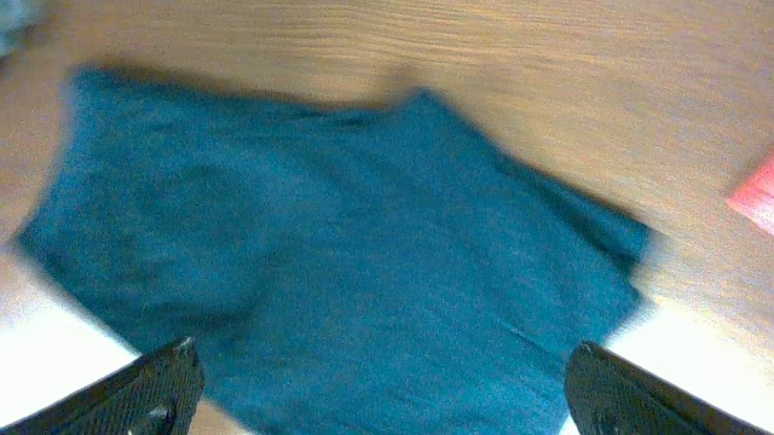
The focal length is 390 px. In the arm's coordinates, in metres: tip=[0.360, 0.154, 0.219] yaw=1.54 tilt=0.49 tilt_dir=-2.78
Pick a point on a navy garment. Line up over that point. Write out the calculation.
Navy garment: at (388, 276)
Spot straight below the gripper: (441, 264)
Error right in the image ≈ -0.045 m
Error up in the image ≈ -0.011 m
Image right, in the arm's axes = (cos(yaw), sin(yaw)) = (cos(1.54), sin(1.54)) = (0.031, 1.000)
Image up, in the arm's axes = (-sin(yaw), cos(yaw)) = (-1.000, 0.031)
Move = error right * image right + error up * image up = -0.045 * (0.031, 1.000) + (-0.011) * (-1.000, 0.031) = (0.010, -0.045) m
Goal = tip + move = (0.360, 0.154) + (0.010, -0.045) = (0.370, 0.109) m
Length of the move = sqrt(0.010^2 + (-0.045)^2) = 0.046 m
Already lined up (within 0.02 m)? 0.046 >= 0.02, so no
